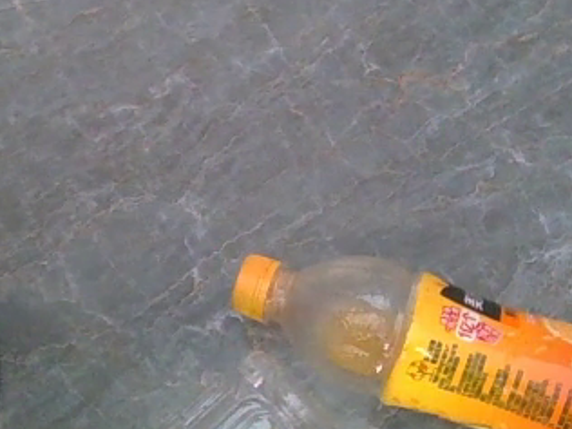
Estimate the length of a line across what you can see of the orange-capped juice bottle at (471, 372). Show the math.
Real size ≈ 5.3 cm
Edges: (457, 420), (493, 303)
Size in the image = √((493 - 457)² + (420 - 303)²) = 122 px
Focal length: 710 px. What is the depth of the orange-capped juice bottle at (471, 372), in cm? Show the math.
Distance = focal length × real size / size in the image = 710 × 5.3 / 122 = 30.8 cm
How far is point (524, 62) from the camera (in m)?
0.43
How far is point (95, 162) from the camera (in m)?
0.43
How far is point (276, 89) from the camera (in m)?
0.44
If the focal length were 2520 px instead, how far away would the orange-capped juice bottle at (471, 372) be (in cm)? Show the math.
Distance = focal length × real size / size in the image = 2520 × 5.3 / 122 = 109.5 cm
